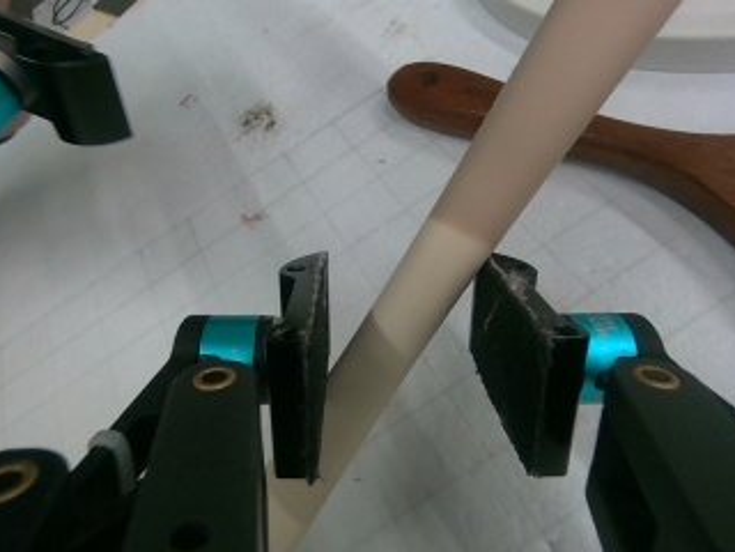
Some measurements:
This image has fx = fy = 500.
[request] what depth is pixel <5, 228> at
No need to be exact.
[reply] 0.25 m
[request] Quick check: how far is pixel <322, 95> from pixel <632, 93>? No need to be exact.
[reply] 0.12 m
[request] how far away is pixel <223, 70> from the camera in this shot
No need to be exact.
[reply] 0.25 m
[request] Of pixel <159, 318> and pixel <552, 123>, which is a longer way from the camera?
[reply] pixel <159, 318>
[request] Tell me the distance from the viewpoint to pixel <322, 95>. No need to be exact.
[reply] 0.21 m
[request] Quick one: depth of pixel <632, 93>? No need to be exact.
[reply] 0.16 m
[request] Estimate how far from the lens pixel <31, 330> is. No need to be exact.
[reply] 0.20 m
